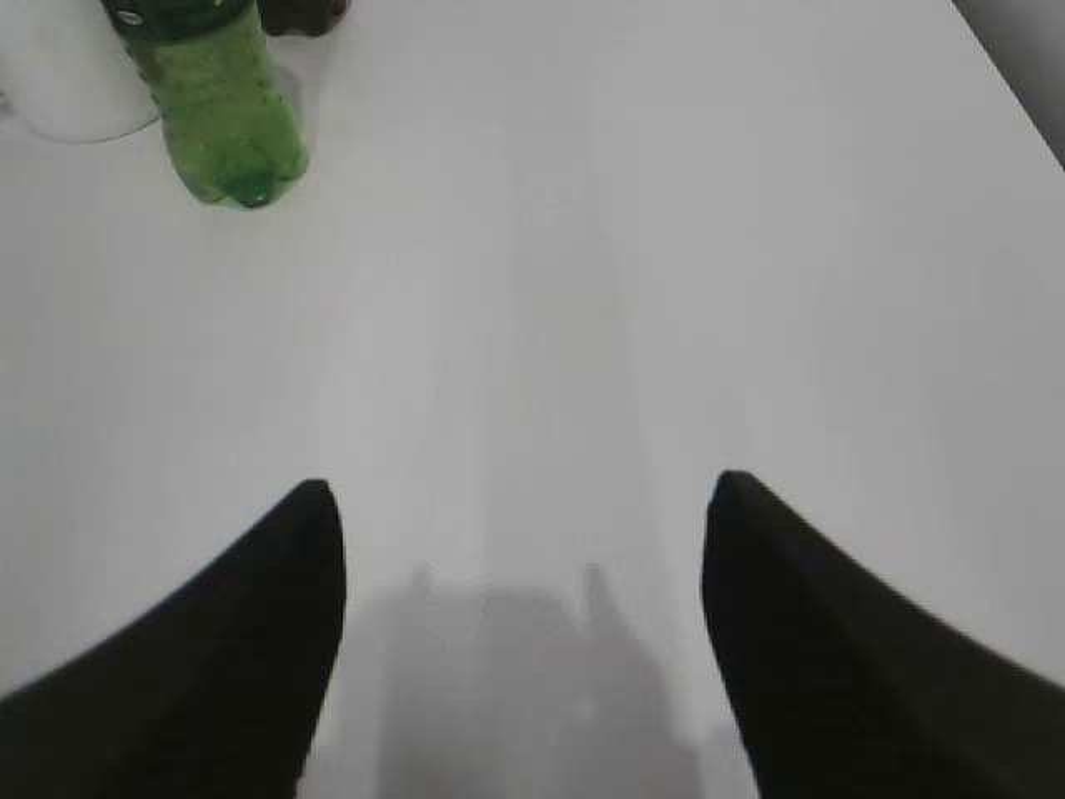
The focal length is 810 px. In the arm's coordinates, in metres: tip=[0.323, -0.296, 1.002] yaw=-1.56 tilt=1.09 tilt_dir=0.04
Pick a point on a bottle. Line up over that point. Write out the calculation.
Bottle: at (230, 133)
Where the gripper would land: (553, 788)
Error right in the picture ≈ -0.131 m
Error up in the picture ≈ 0.251 m
Picture right, in the arm's axes = (cos(yaw), sin(yaw)) = (cos(-1.56), sin(-1.56)) = (0.011, -1.000)
Picture up, in the arm's axes = (-sin(yaw), cos(yaw)) = (1.000, 0.011)
Move = error right × picture right + error up × picture up = -0.131 × (0.011, -1.000) + 0.251 × (1.000, 0.011) = (0.250, 0.134) m
Goal = tip + move = (0.323, -0.296) + (0.250, 0.134) = (0.573, -0.162) m
Length of the move = √(0.250² + 0.134²) = 0.284 m
Lined up before moving (within 0.02 m)? 0.284 ≥ 0.02, so no
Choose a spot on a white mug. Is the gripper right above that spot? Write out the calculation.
White mug: at (72, 84)
Where the gripper would land: (553, 788)
Error right in the picture ≈ -0.221 m
Error up in the picture ≈ 0.304 m
Picture right, in the arm's axes = (cos(yaw), sin(yaw)) = (cos(-1.56), sin(-1.56)) = (0.011, -1.000)
Picture up, in the arm's axes = (-sin(yaw), cos(yaw)) = (1.000, 0.011)
Move = error right × picture right + error up × picture up = -0.221 × (0.011, -1.000) + 0.304 × (1.000, 0.011) = (0.302, 0.224) m
Goal = tip + move = (0.323, -0.296) + (0.302, 0.224) = (0.625, -0.072) m
Length of the move = √(0.302² + 0.224²) = 0.376 m
Lined up (within 0.02 m)? 0.376 ≥ 0.02, so no
